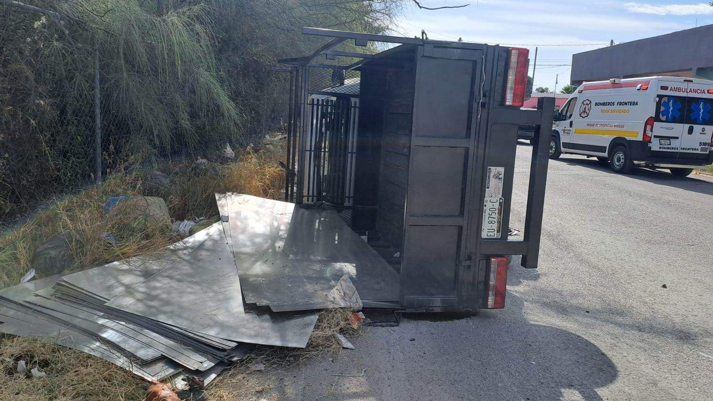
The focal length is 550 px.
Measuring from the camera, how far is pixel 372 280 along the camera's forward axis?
532 cm

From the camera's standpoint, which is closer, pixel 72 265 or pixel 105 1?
pixel 72 265

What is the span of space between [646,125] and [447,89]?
483 inches

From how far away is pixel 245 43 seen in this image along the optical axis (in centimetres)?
902

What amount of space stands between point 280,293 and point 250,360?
2.80 feet

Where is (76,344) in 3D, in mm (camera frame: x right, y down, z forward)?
(-1807, 932, 3533)

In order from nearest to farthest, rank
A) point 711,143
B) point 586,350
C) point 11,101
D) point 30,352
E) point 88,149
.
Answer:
1. point 30,352
2. point 586,350
3. point 11,101
4. point 88,149
5. point 711,143

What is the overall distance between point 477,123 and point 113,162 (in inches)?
190

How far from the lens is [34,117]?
5.71m

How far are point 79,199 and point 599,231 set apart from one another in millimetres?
7262

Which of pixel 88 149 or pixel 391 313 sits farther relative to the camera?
pixel 88 149

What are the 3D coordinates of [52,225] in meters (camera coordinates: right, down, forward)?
(-3.08, 0.26, 5.56)

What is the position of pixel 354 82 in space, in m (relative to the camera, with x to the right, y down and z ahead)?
(-0.03, -1.73, 8.06)

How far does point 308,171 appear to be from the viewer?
7.77 meters

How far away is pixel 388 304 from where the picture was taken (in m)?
4.78

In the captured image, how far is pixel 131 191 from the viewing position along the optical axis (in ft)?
20.9

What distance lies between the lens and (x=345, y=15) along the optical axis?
33.3 feet

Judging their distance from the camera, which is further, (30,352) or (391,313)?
(391,313)

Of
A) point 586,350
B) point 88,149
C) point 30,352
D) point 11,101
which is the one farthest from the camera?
point 88,149

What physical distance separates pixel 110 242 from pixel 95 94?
1.82 m

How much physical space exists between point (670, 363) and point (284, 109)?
9503 mm

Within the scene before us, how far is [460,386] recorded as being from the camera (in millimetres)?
3655

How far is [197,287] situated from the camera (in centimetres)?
457
